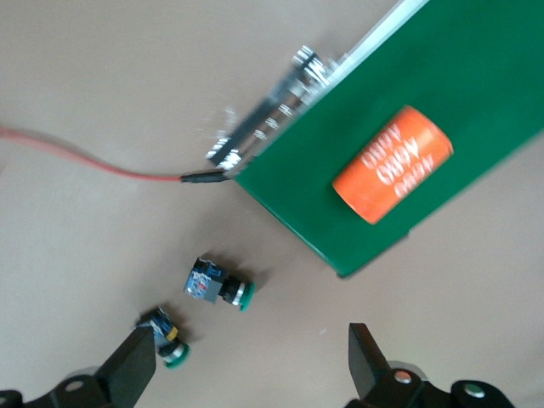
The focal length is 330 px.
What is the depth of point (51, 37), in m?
0.29
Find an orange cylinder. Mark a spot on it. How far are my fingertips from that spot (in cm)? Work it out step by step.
Where the fingertips would meet: at (254, 332), depth ≈ 16.4 cm
Orange cylinder: at (410, 148), depth ≈ 24.0 cm
Forward = object depth − fingertip depth = 24.0 − 16.4 = 7.6 cm
Right of the fingertips ≈ 11.0 cm
Down from the fingertips ≈ -10.6 cm
Distance = √(forward² + right² + down²) = √(7.6² + 11.0² + (-10.6)²) = 17.1 cm
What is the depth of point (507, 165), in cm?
34.7
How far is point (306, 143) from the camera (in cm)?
26.7
